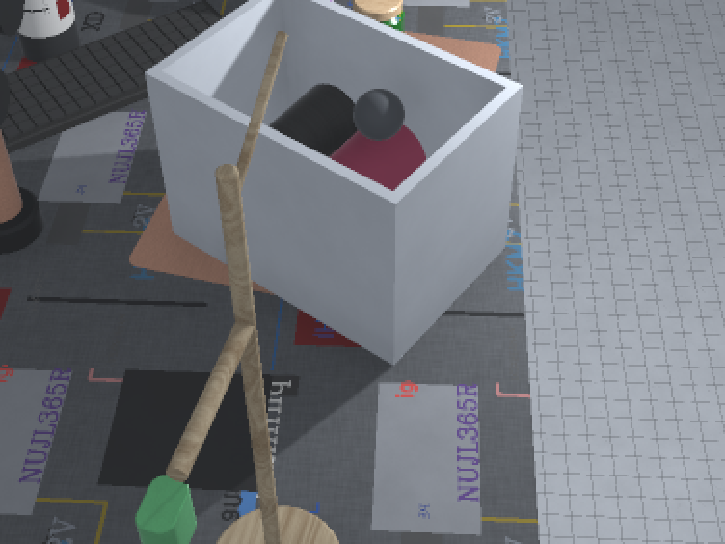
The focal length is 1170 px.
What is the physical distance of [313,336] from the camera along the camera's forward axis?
1173 millimetres

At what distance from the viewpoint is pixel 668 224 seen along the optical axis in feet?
7.418

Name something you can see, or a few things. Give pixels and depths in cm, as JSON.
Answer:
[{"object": "ball", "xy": [378, 114], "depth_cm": 112.2}, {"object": "keyboard", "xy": [95, 76], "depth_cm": 143.3}]

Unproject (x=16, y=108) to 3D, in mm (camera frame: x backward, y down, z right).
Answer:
(-1392, -196, -417)

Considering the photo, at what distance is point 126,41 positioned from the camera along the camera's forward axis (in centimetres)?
148.1

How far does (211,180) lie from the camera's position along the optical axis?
1153 mm

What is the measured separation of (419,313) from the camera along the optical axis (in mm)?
1139

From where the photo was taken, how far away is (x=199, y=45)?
3.739ft

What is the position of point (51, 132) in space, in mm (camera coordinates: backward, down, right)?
(-1377, -166, -370)

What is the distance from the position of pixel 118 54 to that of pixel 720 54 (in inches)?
63.90

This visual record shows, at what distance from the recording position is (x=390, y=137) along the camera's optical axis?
1165 millimetres

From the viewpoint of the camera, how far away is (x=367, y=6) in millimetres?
1357

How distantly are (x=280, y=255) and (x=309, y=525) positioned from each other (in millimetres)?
276

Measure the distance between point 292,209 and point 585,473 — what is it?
0.977m
